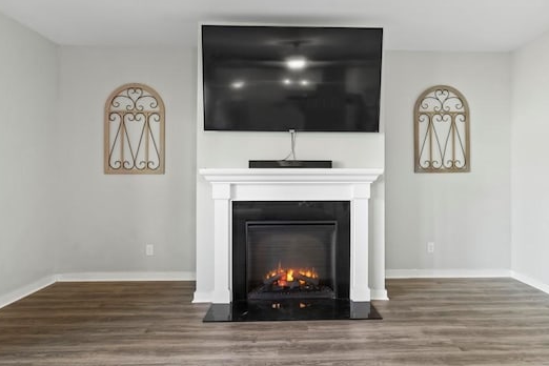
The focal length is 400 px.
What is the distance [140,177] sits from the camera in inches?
167

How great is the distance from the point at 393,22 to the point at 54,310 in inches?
145

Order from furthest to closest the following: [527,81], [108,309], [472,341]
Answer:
[527,81], [108,309], [472,341]

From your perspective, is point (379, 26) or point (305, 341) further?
point (379, 26)

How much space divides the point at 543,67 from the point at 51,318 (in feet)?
15.6

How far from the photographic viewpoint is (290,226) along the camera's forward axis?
3441 millimetres

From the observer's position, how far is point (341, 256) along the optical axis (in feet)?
11.3

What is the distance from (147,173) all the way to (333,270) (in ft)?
7.07

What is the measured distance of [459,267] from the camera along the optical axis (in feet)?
13.8

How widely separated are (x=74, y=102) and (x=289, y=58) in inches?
92.5

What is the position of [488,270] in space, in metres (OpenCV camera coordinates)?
(2.28, 0.94, 4.21)

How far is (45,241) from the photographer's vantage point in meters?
4.04

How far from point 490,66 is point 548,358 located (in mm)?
3080

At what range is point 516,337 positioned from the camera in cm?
258

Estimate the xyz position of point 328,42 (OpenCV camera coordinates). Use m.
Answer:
(0.45, -1.17, 3.38)

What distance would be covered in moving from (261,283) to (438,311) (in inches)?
56.8

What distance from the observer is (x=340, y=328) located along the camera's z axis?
110 inches

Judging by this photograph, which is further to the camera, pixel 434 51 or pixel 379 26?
pixel 434 51

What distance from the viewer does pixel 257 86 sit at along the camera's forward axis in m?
3.42

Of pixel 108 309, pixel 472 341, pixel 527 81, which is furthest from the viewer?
pixel 527 81

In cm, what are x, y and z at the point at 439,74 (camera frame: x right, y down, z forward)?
(175, -116, 425)

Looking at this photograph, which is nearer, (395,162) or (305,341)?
(305,341)

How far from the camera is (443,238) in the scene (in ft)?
13.9
